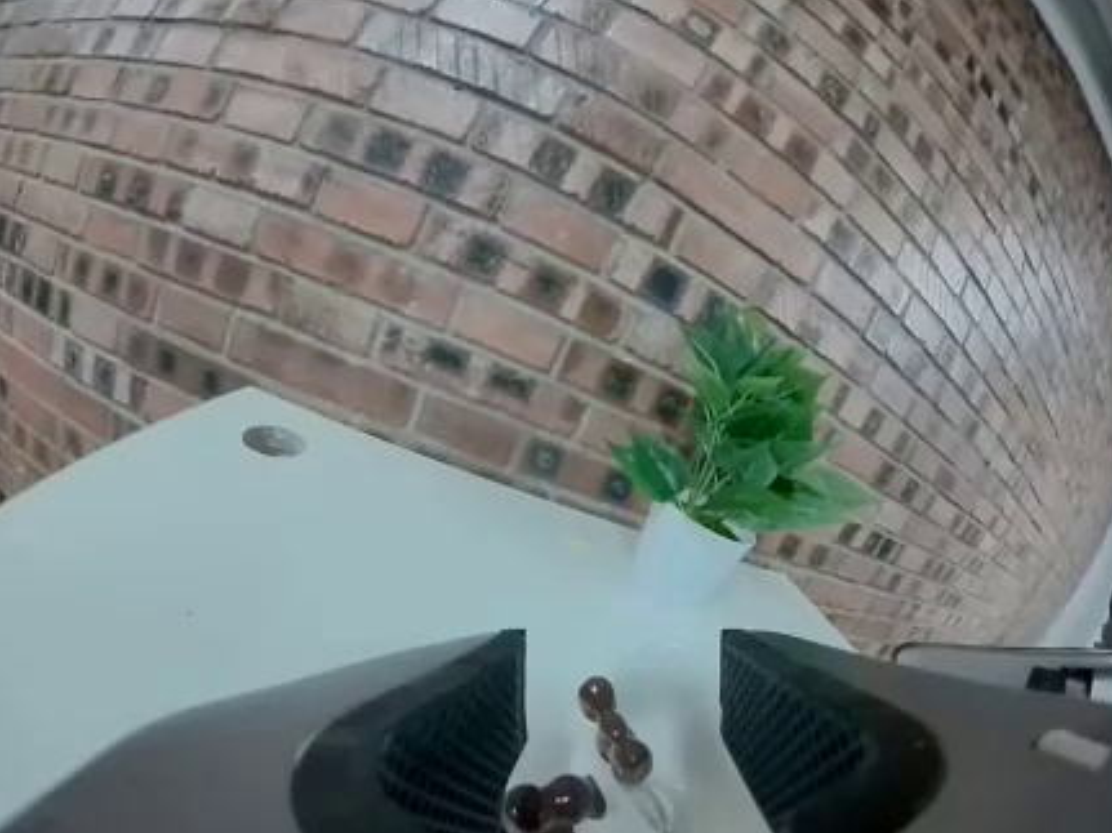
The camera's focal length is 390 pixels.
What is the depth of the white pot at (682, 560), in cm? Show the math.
Physical size ≈ 9.0 cm
Opposite edges: (637, 541), (726, 577)
Apparent size = √((726 − 637)² + (577 − 541)²) = 96 px
Depth = focal length × physical size ÷ apparent size = 390 × 9.0 ÷ 96 = 36.6 cm
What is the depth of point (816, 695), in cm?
5.5
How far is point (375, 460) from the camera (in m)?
0.352
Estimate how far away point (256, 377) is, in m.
0.334
